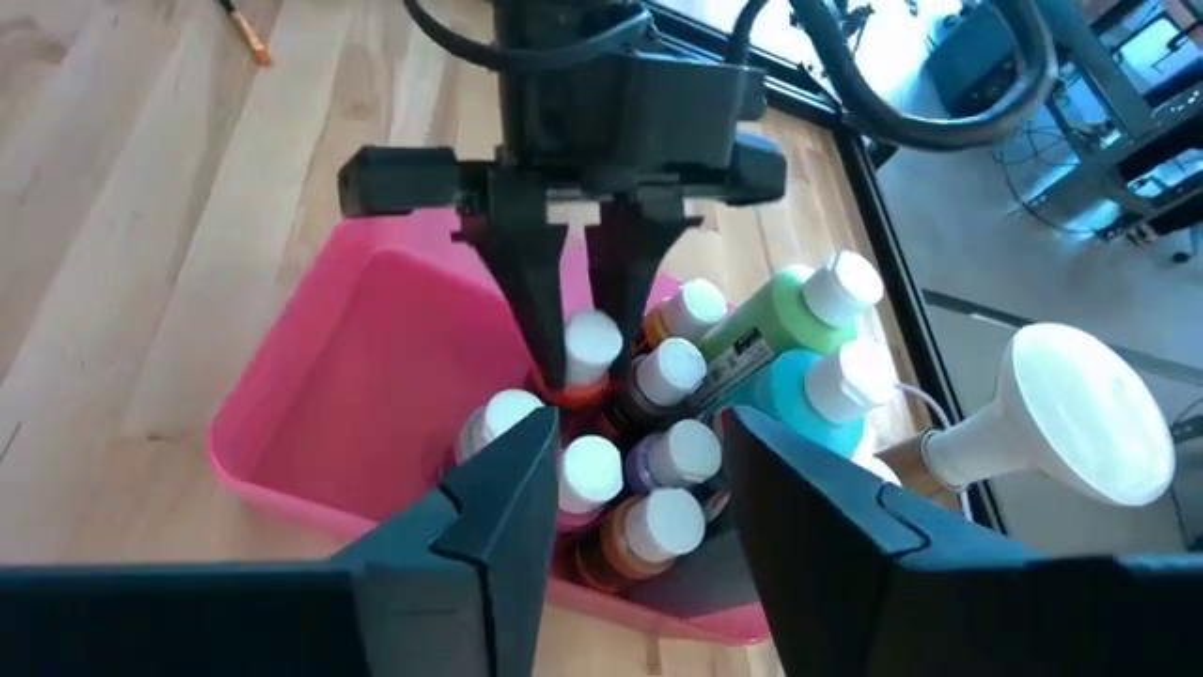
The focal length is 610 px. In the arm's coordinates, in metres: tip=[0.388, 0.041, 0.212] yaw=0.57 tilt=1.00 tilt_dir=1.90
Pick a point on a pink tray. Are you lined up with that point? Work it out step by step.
Pink tray: pixel (395, 346)
Spot straight below the gripper: (450, 626)
Gap right in the picture ≈ -0.050 m
Gap up in the picture ≈ 0.139 m
Picture right, in the arm's axes = (cos(yaw), sin(yaw)) = (cos(0.57), sin(0.57)) = (0.842, 0.540)
Picture up, in the arm's axes = (-sin(yaw), cos(yaw)) = (-0.540, 0.842)
Move = gap right * picture right + gap up * picture up = -0.050 * (0.842, 0.540) + 0.139 * (-0.540, 0.842) = (-0.117, 0.090) m
Target = tip + move = (0.388, 0.041) + (-0.117, 0.090) = (0.271, 0.131) m
Distance to move = sqrt((-0.117)^2 + 0.090^2) = 0.148 m
Lined up (within 0.02 m)? 0.148 >= 0.02, so no
